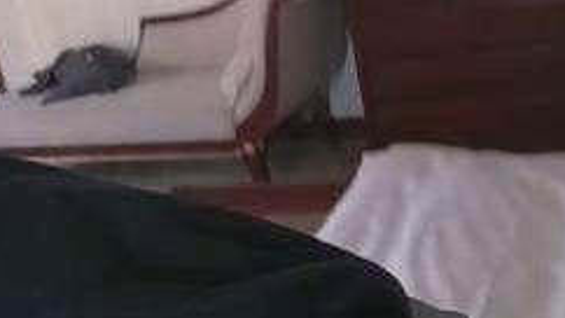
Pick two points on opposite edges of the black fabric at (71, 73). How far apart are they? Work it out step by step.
Real size ≈ 47.1 cm
Edges: (34, 81), (132, 62)
Size in the image = sqrt((132 - 34)^2 + (81 - 62)^2) = 100 px
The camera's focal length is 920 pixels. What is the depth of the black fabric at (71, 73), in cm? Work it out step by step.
Distance = focal length * real size / size in the image = 920 * 47.1 / 100 = 433.3 cm
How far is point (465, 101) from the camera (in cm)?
338.4
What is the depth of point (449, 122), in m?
3.431
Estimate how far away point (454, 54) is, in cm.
334.6
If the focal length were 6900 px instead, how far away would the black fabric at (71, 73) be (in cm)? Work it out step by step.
Distance = focal length * real size / size in the image = 6900 * 47.1 / 100 = 3249.9 cm
